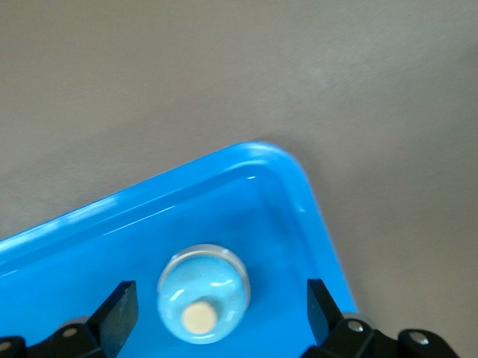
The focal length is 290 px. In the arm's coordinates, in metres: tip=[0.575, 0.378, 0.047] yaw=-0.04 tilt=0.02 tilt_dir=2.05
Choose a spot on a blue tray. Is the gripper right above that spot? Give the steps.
Blue tray: at (243, 199)
Going straight down, the gripper lands at: (224, 267)
Offset right in the image ≈ 0.012 m
Offset up in the image ≈ 0.042 m
Image right, in the arm's axes = (cos(yaw), sin(yaw)) = (cos(-0.04), sin(-0.04)) = (0.999, -0.040)
Image up, in the arm's axes = (-sin(yaw), cos(yaw)) = (0.040, 0.999)
Move = offset right * image right + offset up * image up = 0.012 * (0.999, -0.040) + 0.042 * (0.040, 0.999) = (0.014, 0.041) m
Goal = tip + move = (0.575, 0.378) + (0.014, 0.041) = (0.589, 0.419) m
Distance to move = sqrt(0.014^2 + 0.041^2) = 0.043 m
Lined up (within 0.02 m)? 0.043 >= 0.02, so no
